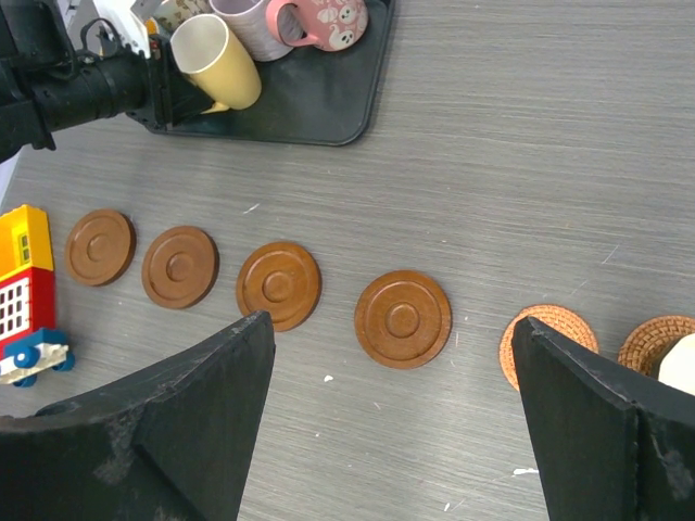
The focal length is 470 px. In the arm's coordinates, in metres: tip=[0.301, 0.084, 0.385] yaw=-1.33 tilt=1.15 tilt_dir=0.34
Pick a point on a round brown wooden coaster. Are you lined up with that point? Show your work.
Round brown wooden coaster: pixel (402, 306)
Where the gripper would land, going straight down: (475, 372)
Offset right in the image: about -0.077 m
Offset up in the image: about 0.075 m
Image right, in the arm's axes = (cos(yaw), sin(yaw)) = (cos(-1.33), sin(-1.33)) = (0.238, -0.971)
Image up, in the arm's axes = (-sin(yaw), cos(yaw)) = (0.971, 0.238)
Move = offset right * image right + offset up * image up = -0.077 * (0.238, -0.971) + 0.075 * (0.971, 0.238) = (0.054, 0.093) m
Target = tip + move = (0.301, 0.084) + (0.054, 0.093) = (0.355, 0.177) m
Distance to move = sqrt(0.054^2 + 0.093^2) = 0.108 m
Lined up (within 0.02 m)? 0.108 >= 0.02, so no
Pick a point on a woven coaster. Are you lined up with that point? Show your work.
Woven coaster: pixel (661, 331)
Where the gripper would land, going straight down: (475, 372)
Offset right in the image: about 0.186 m
Offset up in the image: about 0.036 m
Image right, in the arm's axes = (cos(yaw), sin(yaw)) = (cos(-1.33), sin(-1.33)) = (0.238, -0.971)
Image up, in the arm's axes = (-sin(yaw), cos(yaw)) = (0.971, 0.238)
Move = offset right * image right + offset up * image up = 0.186 * (0.238, -0.971) + 0.036 * (0.971, 0.238) = (0.079, -0.172) m
Target = tip + move = (0.301, 0.084) + (0.079, -0.172) = (0.380, -0.088) m
Distance to move = sqrt(0.079^2 + (-0.172)^2) = 0.189 m
Lined up (within 0.02 m)? 0.189 >= 0.02, so no
